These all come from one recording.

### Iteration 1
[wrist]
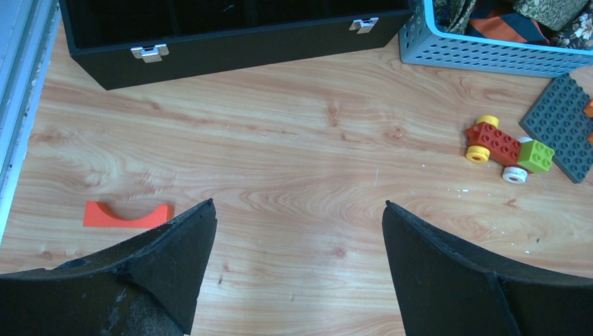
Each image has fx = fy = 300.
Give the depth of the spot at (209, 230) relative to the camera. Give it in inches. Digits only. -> 5.4
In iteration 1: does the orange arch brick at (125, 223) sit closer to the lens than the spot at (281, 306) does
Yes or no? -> Yes

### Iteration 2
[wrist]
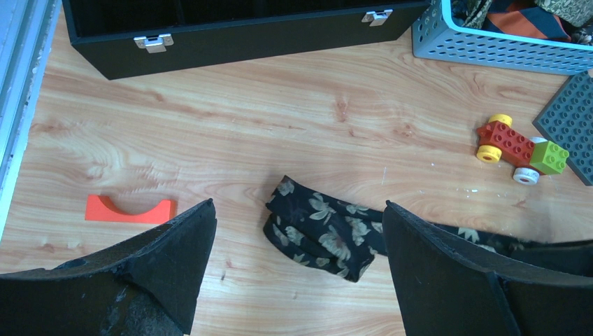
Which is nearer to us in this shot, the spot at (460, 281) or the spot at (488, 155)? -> spot at (460, 281)

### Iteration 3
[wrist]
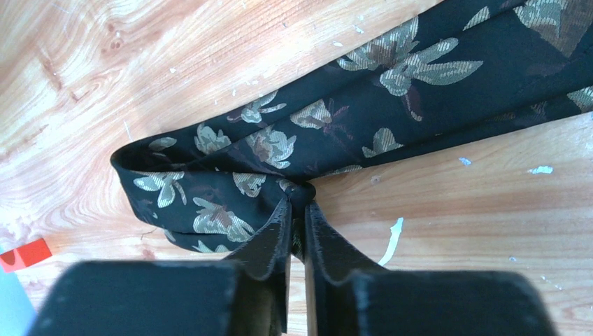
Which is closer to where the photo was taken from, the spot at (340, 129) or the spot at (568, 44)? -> spot at (568, 44)
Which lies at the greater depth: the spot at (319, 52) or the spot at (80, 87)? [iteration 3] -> spot at (80, 87)

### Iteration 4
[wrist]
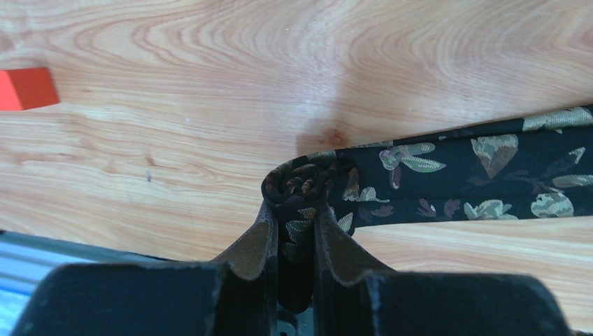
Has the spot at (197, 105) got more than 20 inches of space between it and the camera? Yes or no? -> No
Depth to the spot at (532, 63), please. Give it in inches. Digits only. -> 5.6
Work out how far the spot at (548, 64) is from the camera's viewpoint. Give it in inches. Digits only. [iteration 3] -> 3.7

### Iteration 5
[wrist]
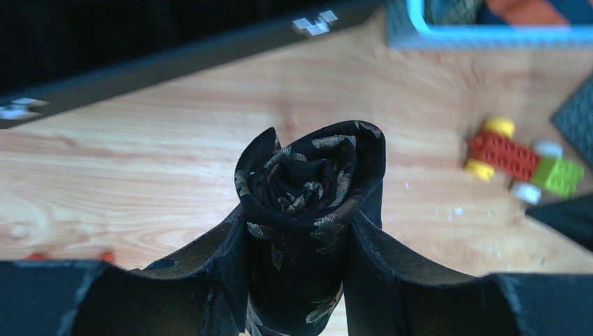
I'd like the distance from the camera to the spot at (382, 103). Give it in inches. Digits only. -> 12.4
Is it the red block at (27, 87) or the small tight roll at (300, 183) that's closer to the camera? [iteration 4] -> small tight roll
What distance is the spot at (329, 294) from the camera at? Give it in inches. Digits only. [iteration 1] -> 13.9
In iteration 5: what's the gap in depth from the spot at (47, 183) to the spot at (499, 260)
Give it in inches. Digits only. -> 2.6
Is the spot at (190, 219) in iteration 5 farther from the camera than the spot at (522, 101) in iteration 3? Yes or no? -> Yes
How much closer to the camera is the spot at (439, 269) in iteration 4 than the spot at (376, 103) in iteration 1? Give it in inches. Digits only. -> 7.9
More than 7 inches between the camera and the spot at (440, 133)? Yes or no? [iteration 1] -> Yes
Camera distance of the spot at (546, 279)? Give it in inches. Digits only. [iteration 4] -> 7.3
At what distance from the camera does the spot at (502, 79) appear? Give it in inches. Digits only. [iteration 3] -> 4.0
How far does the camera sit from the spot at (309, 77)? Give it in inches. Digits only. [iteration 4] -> 6.6
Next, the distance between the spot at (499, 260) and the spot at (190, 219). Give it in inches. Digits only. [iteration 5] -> 14.0
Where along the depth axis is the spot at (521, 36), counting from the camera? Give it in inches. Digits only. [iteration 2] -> 13.7
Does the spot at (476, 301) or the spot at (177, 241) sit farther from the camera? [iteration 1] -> spot at (177, 241)
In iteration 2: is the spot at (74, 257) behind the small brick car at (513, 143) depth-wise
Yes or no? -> No
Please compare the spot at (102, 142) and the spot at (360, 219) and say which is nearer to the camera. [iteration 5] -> spot at (360, 219)
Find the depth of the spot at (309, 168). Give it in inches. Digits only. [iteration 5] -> 5.3
